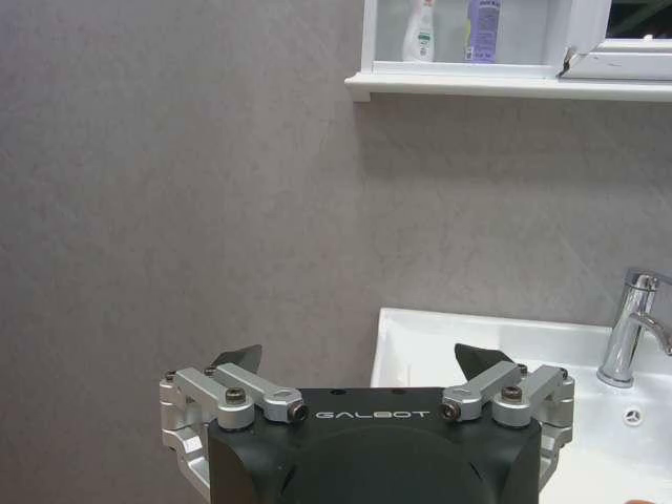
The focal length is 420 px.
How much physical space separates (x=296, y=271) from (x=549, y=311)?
46.1 centimetres

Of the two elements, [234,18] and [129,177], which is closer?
[234,18]

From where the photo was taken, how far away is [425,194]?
71.7cm

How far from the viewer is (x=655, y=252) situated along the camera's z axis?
27.17 inches

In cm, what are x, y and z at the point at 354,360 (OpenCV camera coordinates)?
(3.2, 19.9, 80.3)

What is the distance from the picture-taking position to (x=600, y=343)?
27.81 inches

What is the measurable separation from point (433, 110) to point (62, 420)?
102.3 cm

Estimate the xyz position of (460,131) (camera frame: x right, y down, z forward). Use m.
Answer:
(0.204, -0.210, 0.689)

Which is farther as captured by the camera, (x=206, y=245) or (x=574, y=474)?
(x=206, y=245)

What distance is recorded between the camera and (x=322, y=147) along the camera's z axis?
0.724 meters

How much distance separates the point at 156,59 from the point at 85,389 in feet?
2.305

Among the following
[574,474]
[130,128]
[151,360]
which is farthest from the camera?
[151,360]

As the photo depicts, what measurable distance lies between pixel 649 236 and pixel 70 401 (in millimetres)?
1193

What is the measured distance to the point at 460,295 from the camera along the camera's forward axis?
74.8cm

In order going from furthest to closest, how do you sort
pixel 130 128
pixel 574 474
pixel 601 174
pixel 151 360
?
pixel 151 360 > pixel 130 128 > pixel 601 174 > pixel 574 474

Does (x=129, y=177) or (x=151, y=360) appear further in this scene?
(x=151, y=360)

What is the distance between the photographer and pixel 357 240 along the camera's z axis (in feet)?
2.463

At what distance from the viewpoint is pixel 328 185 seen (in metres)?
0.736

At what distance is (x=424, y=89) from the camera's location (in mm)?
554

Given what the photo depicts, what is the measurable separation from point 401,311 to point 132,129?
597mm

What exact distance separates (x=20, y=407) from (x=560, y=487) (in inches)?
43.26

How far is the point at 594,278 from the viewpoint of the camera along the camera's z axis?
71.2cm

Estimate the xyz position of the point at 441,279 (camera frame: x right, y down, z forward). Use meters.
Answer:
(0.186, 0.040, 0.746)
